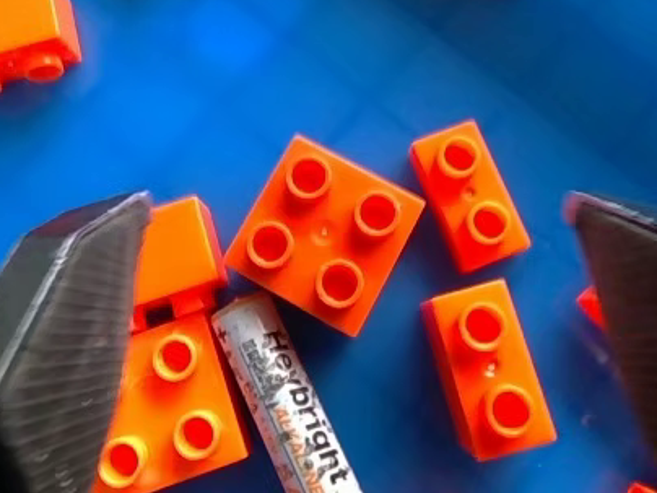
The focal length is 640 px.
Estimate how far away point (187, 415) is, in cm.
12.5
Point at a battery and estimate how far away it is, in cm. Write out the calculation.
Pixel: (290, 435)
Opposite edges: (257, 427), (320, 400)
Size in pixels = sqrt((320 - 257)**2 + (427 - 400)**2) = 69 px
Physical size ~ 1.3 cm
Distance = focal length * physical size / size in pixels = 640 * 1.3 / 69 = 12.1 cm
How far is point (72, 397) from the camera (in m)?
0.071
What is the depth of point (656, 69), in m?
0.153
